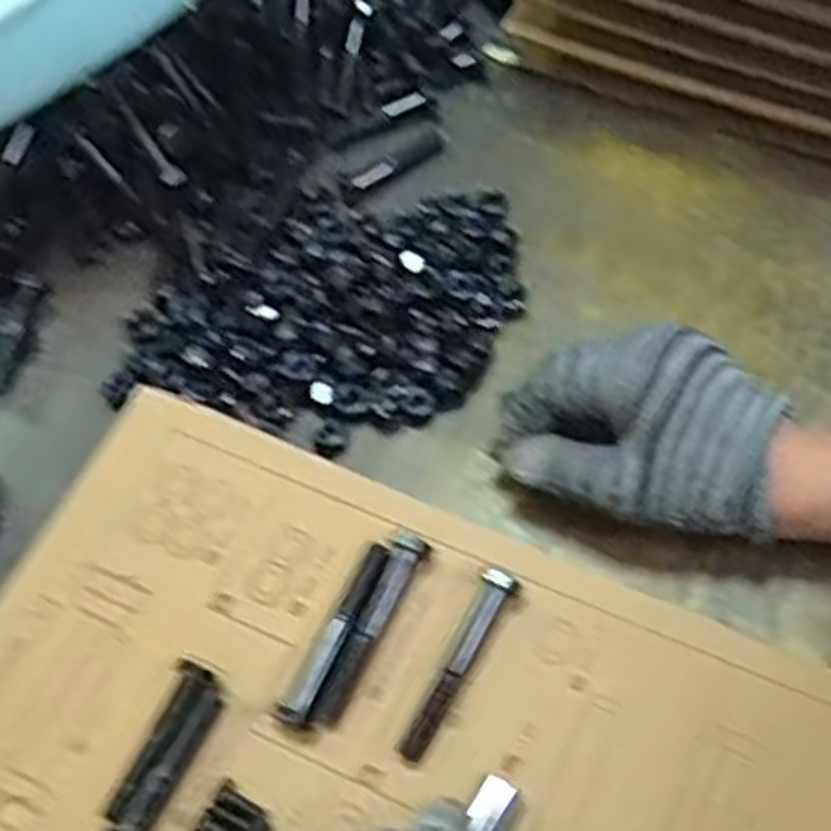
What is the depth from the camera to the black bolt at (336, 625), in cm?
38.9
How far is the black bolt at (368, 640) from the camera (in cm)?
39.1
